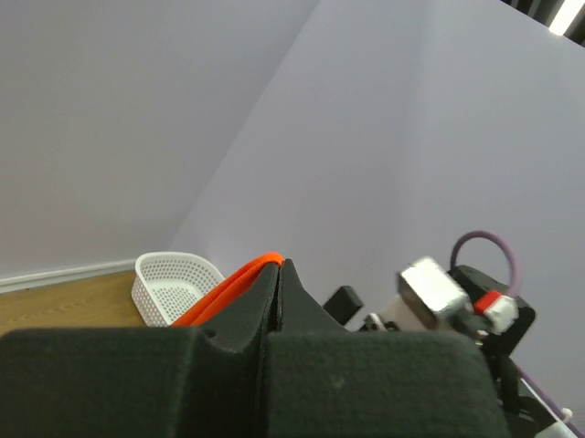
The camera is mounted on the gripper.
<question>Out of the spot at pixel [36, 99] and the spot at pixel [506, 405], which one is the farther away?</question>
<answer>the spot at pixel [36, 99]</answer>
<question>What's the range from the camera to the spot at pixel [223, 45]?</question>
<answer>697mm</answer>
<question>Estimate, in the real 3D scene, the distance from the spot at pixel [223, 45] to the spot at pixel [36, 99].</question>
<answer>344mm</answer>
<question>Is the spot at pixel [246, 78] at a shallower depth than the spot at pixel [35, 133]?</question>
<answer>nope</answer>
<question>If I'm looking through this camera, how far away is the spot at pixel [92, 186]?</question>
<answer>686mm</answer>
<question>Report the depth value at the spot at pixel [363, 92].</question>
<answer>768mm</answer>
